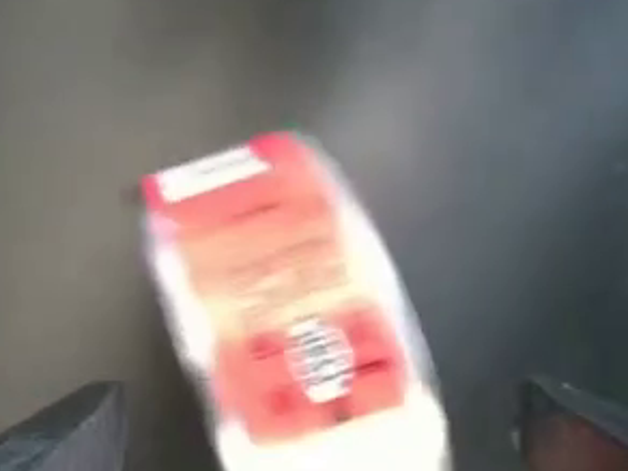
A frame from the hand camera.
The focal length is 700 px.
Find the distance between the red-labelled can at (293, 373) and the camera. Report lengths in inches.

3.8

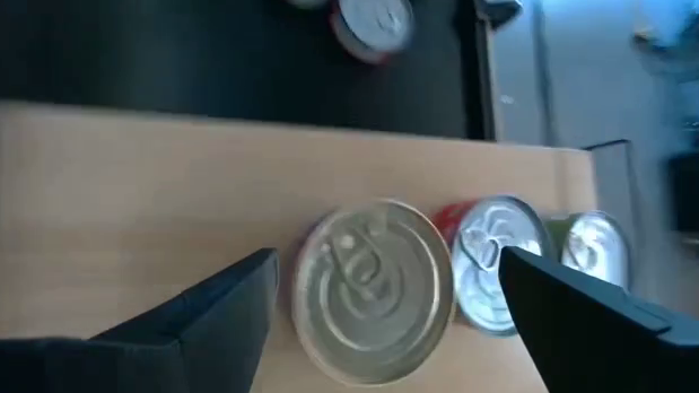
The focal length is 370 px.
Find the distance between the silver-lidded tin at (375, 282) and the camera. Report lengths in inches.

7.0

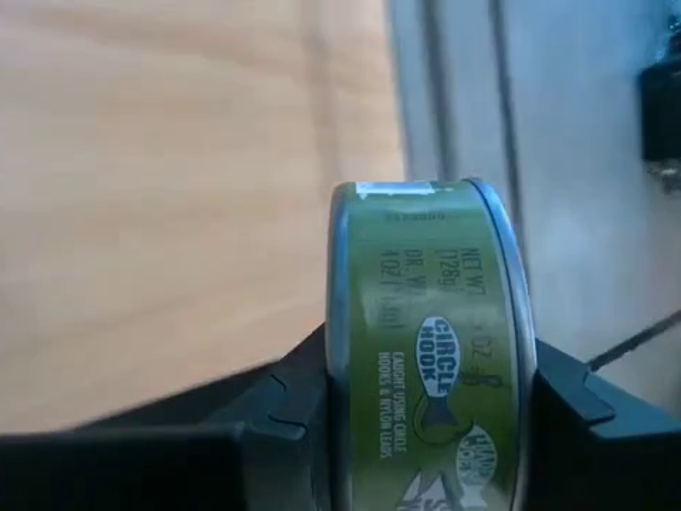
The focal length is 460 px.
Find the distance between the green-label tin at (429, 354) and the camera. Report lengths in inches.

2.9

